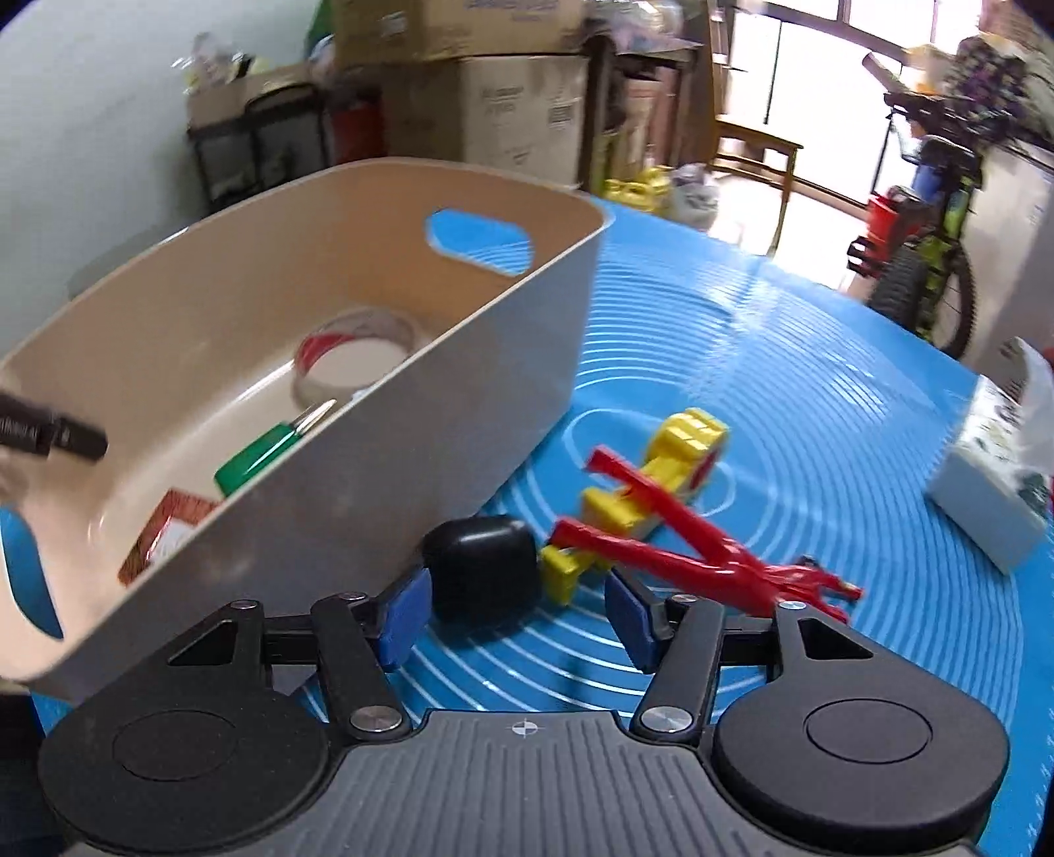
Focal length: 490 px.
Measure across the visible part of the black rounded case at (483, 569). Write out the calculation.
Real span ≈ 4.5 cm
Endpoints: (472, 516), (495, 628)
Apparent span = √((495 - 472)² + (628 - 516)²) = 114 px
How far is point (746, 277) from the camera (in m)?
0.413
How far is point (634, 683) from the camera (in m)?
0.182
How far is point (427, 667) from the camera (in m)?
0.185
